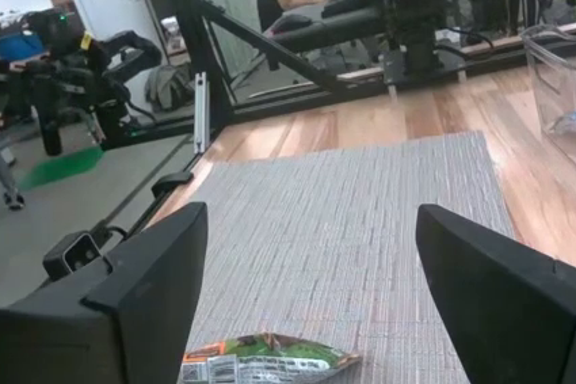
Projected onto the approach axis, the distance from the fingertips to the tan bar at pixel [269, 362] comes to 11.3 cm.
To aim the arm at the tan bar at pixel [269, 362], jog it 1.3 cm to the left and 16.8 cm down.
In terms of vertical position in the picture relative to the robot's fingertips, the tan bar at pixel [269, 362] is further down.
